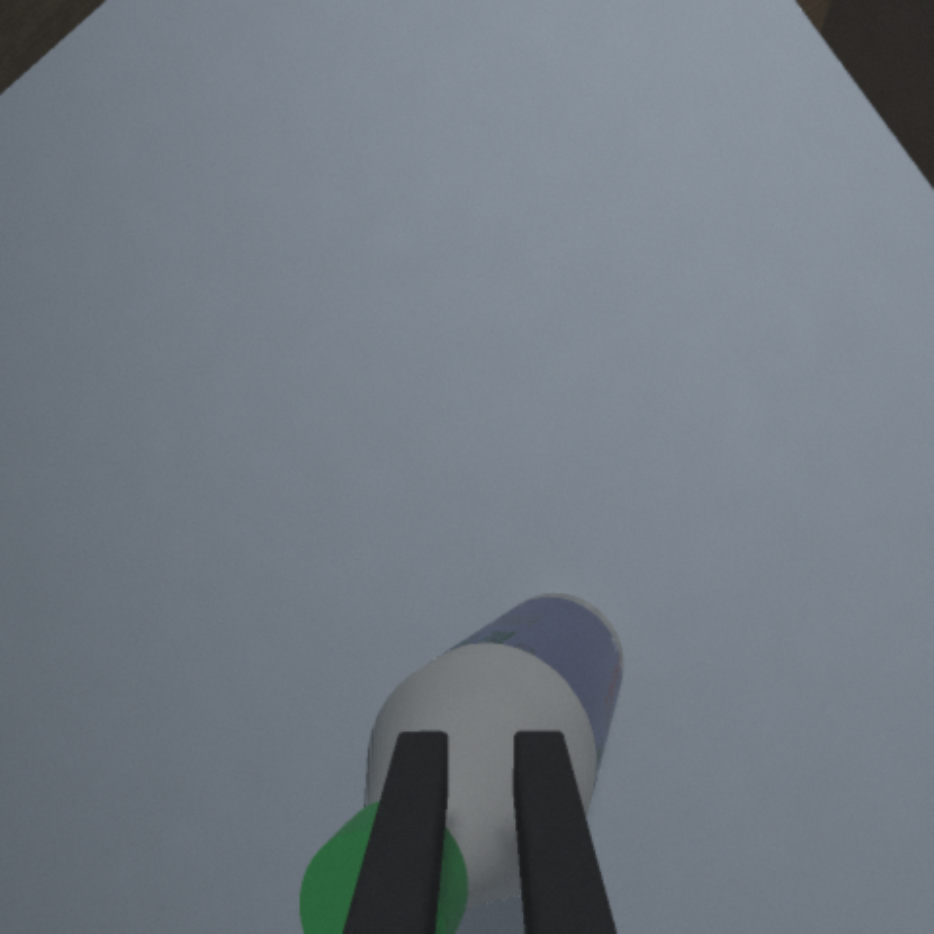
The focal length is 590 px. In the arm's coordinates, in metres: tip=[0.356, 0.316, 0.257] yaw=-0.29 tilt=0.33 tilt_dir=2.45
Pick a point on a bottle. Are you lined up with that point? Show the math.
Bottle: pixel (481, 717)
Where the gripper would land: (603, 596)
Gap right in the picture: about -0.015 m
Gap up in the picture: about -0.010 m
Picture right, in the arm's axes = (cos(yaw), sin(yaw)) = (cos(-0.29), sin(-0.29)) = (0.958, -0.286)
Picture up, in the arm's axes = (-sin(yaw), cos(yaw)) = (0.286, 0.958)
Move = gap right * picture right + gap up * picture up = -0.015 * (0.958, -0.286) + (-0.010) * (0.286, 0.958) = (-0.017, -0.005) m
Goal = tip + move = (0.356, 0.316) + (-0.017, -0.005) = (0.339, 0.311) m
Length of the move = sqrt((-0.017)^2 + (-0.005)^2) = 0.018 m
Lined up (within 0.02 m)? 0.018 < 0.02, so yes
